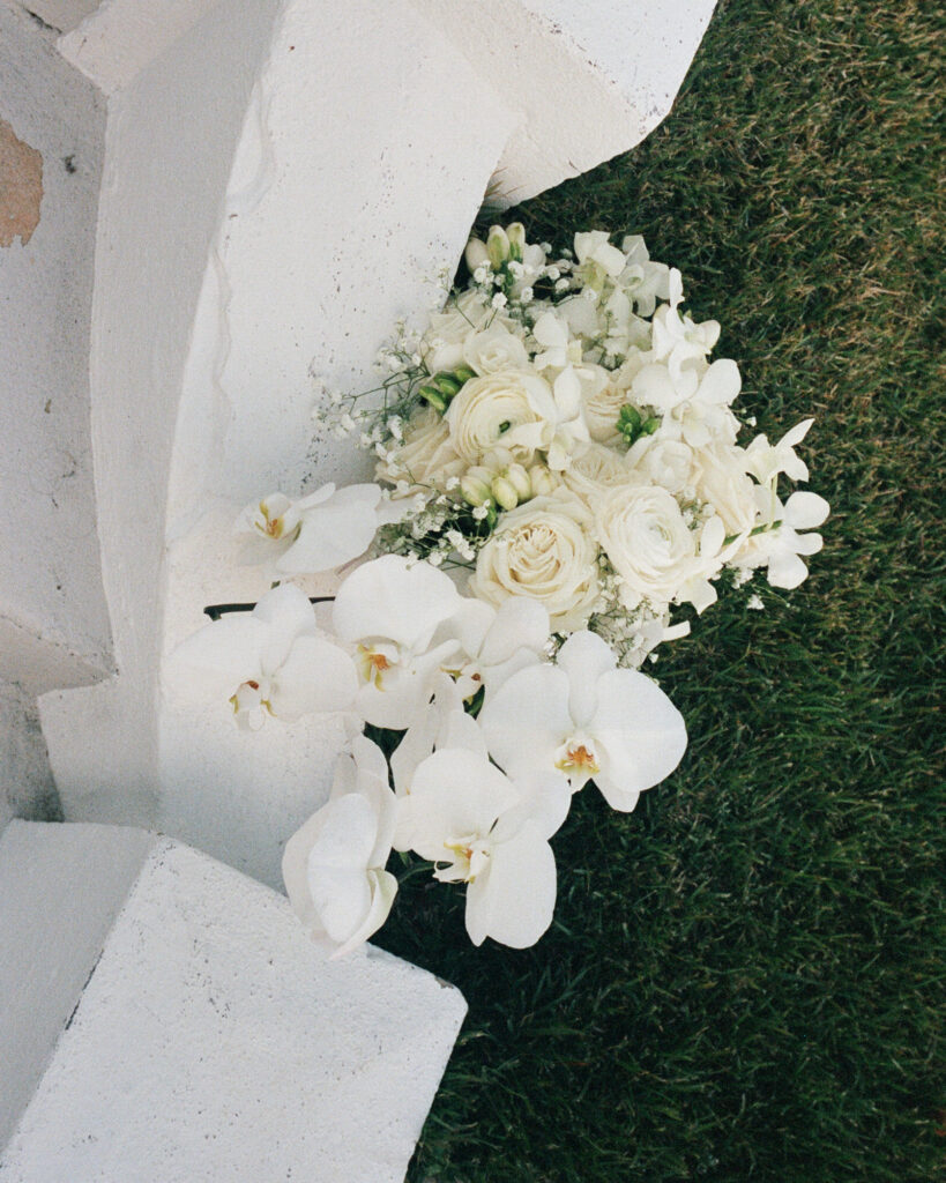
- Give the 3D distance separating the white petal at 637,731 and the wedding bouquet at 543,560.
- 95 mm
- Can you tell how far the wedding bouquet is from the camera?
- 727 mm
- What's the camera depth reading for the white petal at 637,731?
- 692 mm
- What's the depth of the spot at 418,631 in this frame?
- 701 mm
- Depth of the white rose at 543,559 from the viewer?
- 727 mm
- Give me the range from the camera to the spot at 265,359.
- 758 mm
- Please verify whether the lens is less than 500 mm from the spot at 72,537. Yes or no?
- No
